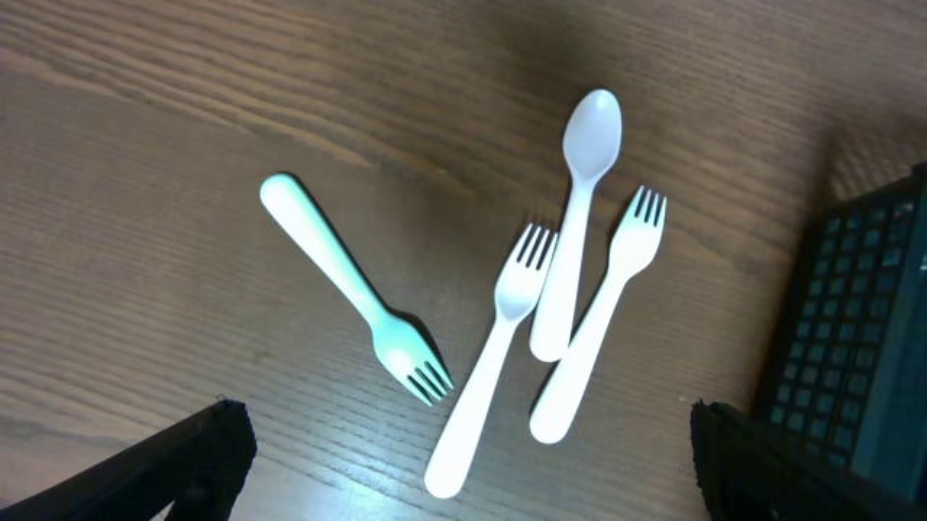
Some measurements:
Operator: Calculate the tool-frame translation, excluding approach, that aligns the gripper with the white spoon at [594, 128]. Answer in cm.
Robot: To line the gripper up with the white spoon at [594, 128] in its own frame, it should move 7.4 cm right and 2.2 cm up.
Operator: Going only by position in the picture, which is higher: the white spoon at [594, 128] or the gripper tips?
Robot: The white spoon at [594, 128] is higher in the picture.
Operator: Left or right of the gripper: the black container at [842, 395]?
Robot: Should be right.
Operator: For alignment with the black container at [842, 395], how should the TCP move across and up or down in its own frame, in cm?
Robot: The gripper should go 17.2 cm right and 7.6 cm down.
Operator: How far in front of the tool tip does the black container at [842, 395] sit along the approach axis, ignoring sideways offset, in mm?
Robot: 93 mm forward.
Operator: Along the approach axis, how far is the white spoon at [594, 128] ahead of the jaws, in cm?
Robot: Approx. 20.7 cm.
